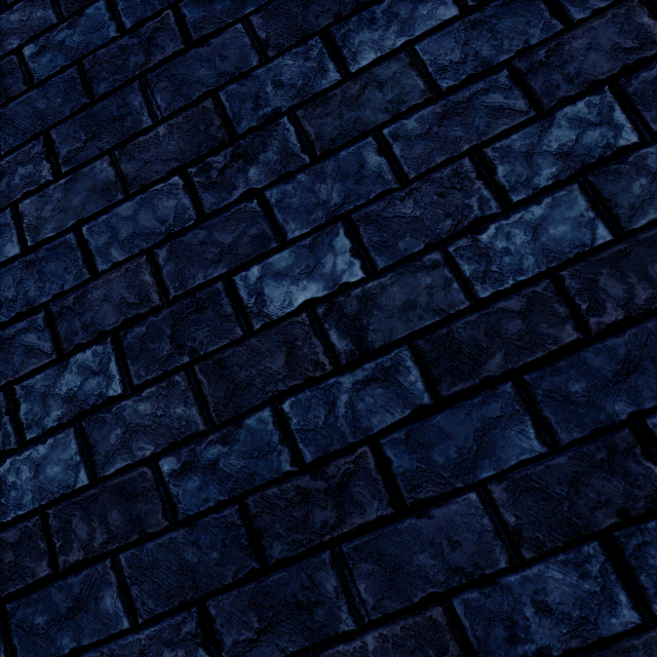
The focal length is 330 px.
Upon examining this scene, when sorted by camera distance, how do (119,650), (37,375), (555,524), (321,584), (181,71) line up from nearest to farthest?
(555,524), (321,584), (119,650), (37,375), (181,71)

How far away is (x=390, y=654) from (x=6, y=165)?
1808 millimetres

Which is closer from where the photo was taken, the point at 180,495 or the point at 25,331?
the point at 180,495

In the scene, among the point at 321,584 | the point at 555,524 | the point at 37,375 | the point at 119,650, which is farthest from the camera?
the point at 37,375

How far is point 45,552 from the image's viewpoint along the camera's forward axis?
0.90 metres

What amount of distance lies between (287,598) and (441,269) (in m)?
0.90

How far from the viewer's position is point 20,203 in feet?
3.51

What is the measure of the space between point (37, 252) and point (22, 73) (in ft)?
2.20

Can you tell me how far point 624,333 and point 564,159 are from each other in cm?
45

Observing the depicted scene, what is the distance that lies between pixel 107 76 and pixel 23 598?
1.59 metres

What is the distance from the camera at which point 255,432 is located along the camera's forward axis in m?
0.86

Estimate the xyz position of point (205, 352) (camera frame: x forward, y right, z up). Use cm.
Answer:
(91, -34, -7)

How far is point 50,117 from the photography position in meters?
1.10

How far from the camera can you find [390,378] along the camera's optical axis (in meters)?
0.83

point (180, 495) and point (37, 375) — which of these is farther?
point (37, 375)

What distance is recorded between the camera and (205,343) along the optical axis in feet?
3.00

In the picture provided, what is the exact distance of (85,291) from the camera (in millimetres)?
992

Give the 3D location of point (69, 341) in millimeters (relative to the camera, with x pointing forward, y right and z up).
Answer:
(979, -772, -38)

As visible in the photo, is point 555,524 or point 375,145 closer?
point 555,524

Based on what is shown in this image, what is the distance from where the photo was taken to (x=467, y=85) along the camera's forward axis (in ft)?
2.94

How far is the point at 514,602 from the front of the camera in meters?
0.73

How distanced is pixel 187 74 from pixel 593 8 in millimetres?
1162

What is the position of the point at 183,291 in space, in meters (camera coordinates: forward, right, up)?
(0.94, -0.42, 0.11)
